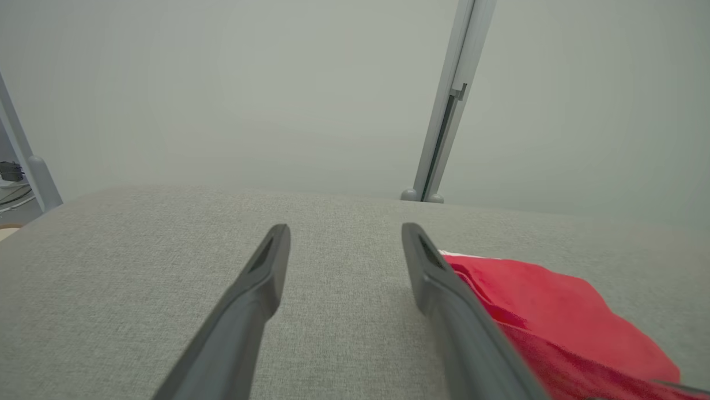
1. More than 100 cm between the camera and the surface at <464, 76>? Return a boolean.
false
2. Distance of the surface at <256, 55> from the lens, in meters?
0.588
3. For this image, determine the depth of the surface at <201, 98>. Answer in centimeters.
62.8
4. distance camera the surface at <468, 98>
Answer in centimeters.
62.4
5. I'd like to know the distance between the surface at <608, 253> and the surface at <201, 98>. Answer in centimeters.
76.7
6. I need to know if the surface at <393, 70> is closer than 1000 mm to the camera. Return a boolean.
true
